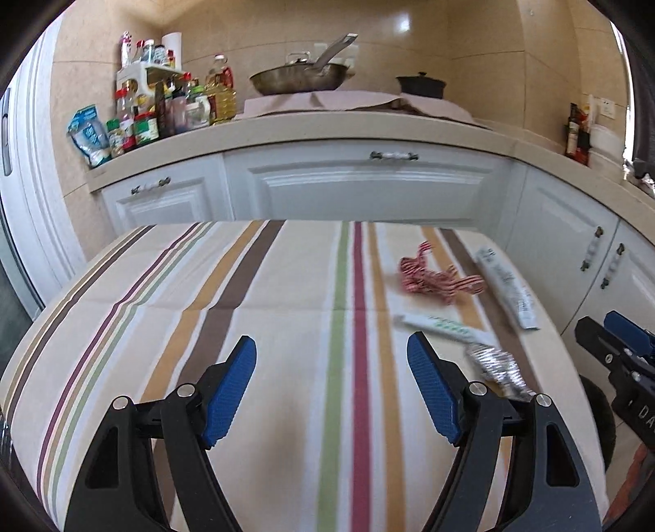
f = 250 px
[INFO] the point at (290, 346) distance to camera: 20.7cm
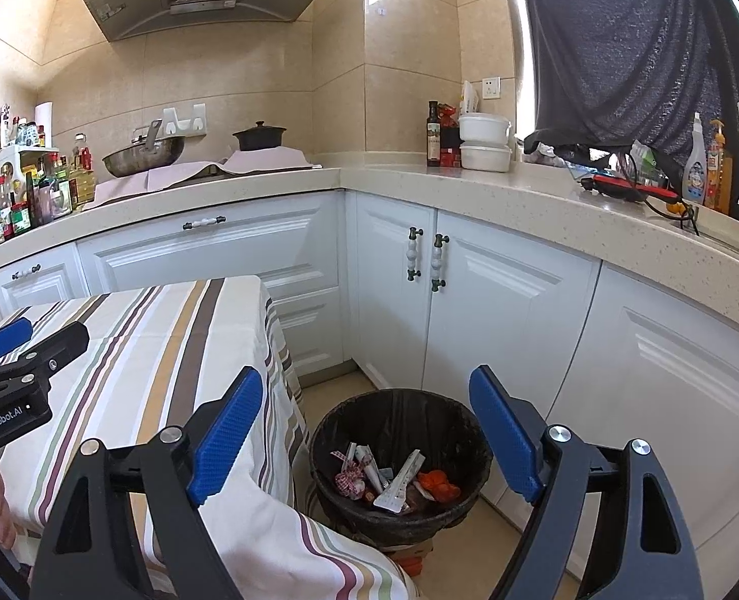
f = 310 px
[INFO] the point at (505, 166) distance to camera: 89.2cm
